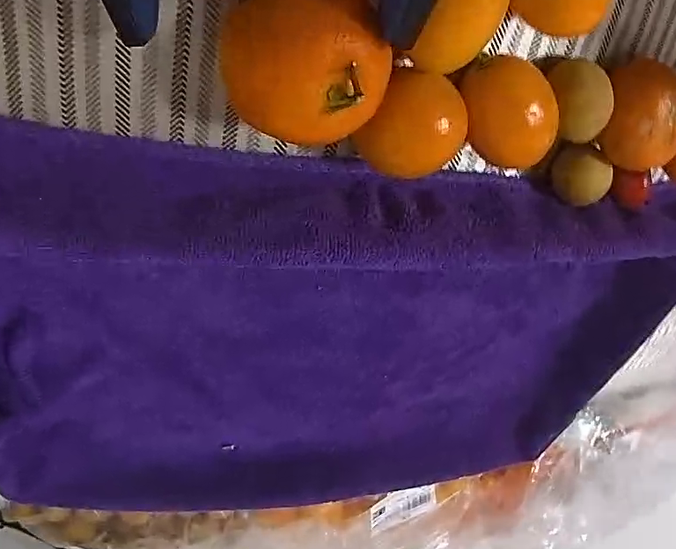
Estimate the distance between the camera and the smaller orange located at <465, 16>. 4.5 inches
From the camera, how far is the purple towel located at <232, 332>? 8.4 inches
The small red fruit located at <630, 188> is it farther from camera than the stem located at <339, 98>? yes
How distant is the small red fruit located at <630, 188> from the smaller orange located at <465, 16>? 4.8 inches
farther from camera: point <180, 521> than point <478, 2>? yes
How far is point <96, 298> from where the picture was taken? 7.1 inches
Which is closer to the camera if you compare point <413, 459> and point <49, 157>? point <49, 157>
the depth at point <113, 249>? 5.0 inches
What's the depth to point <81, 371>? 8.3 inches
